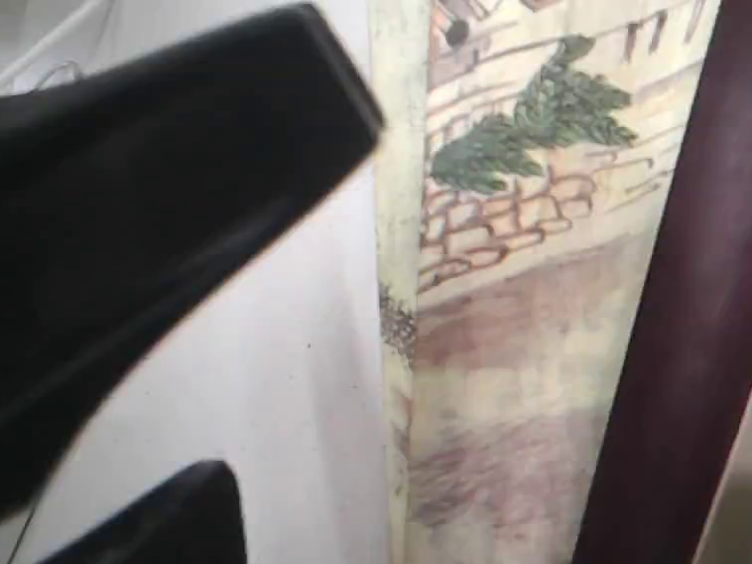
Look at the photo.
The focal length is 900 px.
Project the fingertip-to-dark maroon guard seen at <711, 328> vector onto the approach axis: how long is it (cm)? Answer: I'd say 1.7 cm.
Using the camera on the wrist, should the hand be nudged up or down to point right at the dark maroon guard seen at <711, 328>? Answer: Head up to aim at the dark maroon guard seen at <711, 328>.
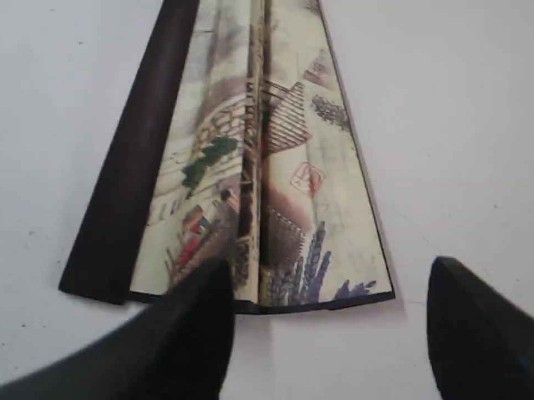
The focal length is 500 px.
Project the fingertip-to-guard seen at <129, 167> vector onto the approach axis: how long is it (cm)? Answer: I'd say 13.0 cm.
